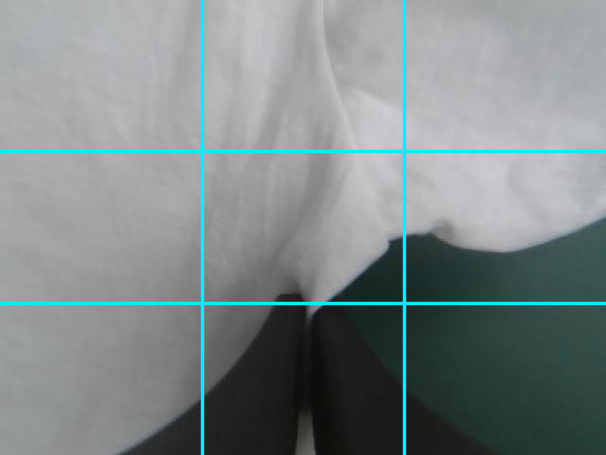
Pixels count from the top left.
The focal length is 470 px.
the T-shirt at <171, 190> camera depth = 14 cm.
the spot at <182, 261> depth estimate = 14 cm.
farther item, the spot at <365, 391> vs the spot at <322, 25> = The spot at <322, 25>.
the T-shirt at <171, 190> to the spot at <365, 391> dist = 9 cm.
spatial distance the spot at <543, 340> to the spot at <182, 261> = 11 cm.
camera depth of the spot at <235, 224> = 14 cm.
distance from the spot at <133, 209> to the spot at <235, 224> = 3 cm.
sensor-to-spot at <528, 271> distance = 14 cm.
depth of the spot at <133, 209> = 14 cm.
